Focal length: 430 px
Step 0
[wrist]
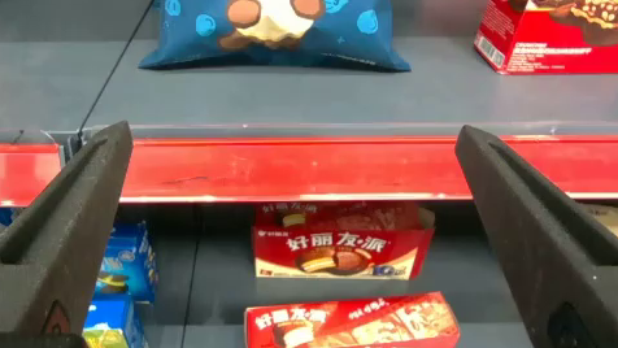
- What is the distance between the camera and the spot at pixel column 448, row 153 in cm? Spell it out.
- twenty-eight centimetres
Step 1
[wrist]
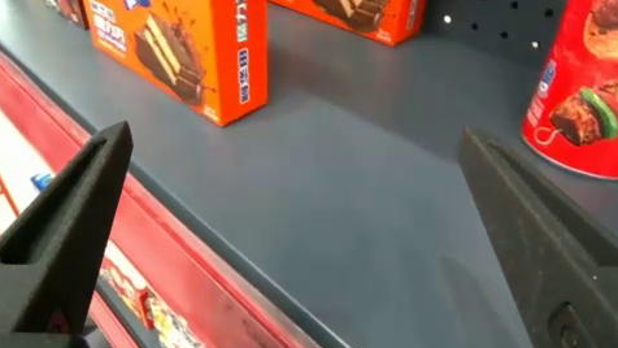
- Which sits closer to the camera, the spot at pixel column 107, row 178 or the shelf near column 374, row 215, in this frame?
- the spot at pixel column 107, row 178
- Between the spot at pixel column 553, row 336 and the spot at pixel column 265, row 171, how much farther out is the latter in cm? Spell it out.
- seventeen centimetres
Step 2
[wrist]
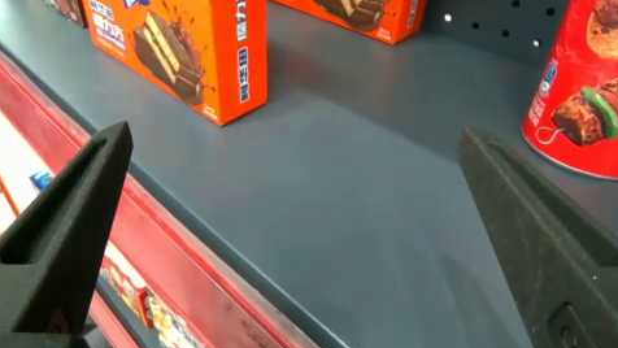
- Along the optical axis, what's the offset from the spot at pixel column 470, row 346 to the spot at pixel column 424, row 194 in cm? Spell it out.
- six centimetres
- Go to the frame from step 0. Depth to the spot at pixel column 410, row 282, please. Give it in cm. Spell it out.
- sixty-nine centimetres
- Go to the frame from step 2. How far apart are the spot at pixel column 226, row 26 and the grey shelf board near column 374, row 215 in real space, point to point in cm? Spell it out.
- fourteen centimetres
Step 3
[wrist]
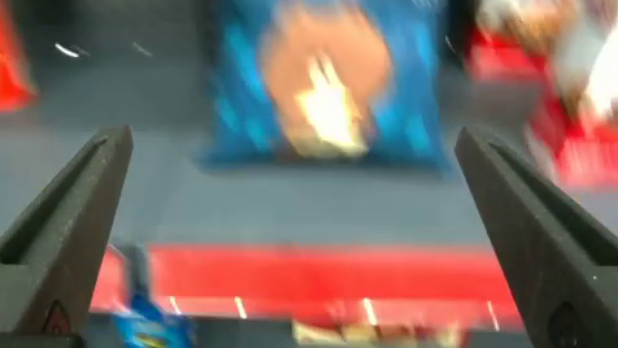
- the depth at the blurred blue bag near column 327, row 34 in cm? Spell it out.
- twenty-nine centimetres
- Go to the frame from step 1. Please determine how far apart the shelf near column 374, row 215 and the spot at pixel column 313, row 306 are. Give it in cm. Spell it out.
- seven centimetres
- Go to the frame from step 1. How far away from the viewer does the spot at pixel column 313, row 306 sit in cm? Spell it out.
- twenty centimetres
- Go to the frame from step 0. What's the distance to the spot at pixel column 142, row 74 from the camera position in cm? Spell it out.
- thirty-two centimetres
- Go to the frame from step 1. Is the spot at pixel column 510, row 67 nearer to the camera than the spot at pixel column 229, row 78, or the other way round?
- the spot at pixel column 229, row 78
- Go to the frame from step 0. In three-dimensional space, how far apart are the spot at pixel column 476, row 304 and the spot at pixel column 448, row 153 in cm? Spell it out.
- forty-seven centimetres
